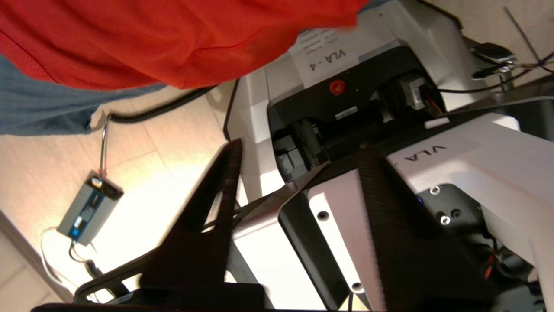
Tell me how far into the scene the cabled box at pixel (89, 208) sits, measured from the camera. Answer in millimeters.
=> Approximately 881 mm.
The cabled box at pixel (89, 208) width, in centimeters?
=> It measures about 11.4 cm.
